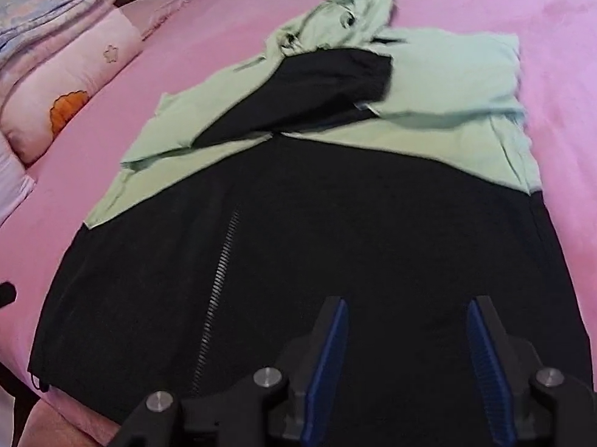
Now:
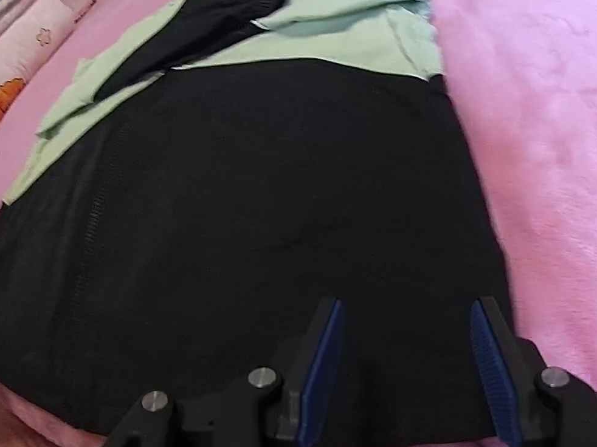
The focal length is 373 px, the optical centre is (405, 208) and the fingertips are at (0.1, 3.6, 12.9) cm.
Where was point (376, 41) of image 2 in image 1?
[485, 149]
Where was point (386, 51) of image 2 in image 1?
[495, 161]
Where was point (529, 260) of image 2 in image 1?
out of view
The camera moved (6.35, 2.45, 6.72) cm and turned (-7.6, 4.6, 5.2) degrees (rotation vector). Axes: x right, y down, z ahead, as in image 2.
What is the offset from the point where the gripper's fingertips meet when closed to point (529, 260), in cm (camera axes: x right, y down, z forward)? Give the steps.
In image 1: out of view, so can't triangulate
Depth ≈ 16.0 cm
Right of the camera ≈ 5.5 cm
Down from the camera ≈ 2.3 cm
From the fingertips = (right, down, depth) − fingertips = (5.5, 2.3, 16.0) − (0.1, 3.6, 12.9) = (5.4, -1.3, 3.1) cm
Between the fingers? no
